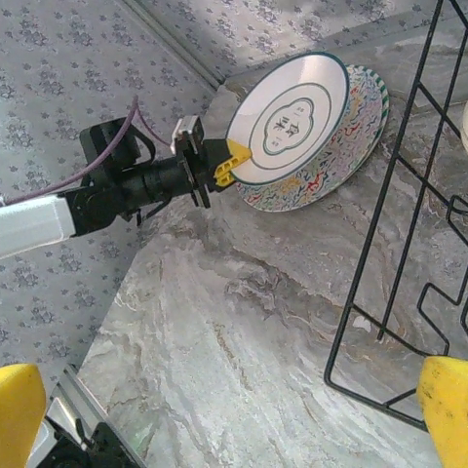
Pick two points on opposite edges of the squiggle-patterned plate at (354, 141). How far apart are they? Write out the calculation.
True size ≈ 24.0 cm
Opposite edges: (265, 210), (384, 83)
Apparent size = √((384 − 265)² + (210 − 83)²) = 174 px
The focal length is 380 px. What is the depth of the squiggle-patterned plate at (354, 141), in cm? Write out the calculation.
Distance = focal length × true size / apparent size = 380 × 24.0 / 174 = 52.4 cm
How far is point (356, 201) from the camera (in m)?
0.486
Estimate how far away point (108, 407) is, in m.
0.647
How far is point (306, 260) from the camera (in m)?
0.499
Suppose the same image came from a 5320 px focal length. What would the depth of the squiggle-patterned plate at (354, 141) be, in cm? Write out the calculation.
Distance = focal length × true size / apparent size = 5320 × 24.0 / 174 = 733.8 cm
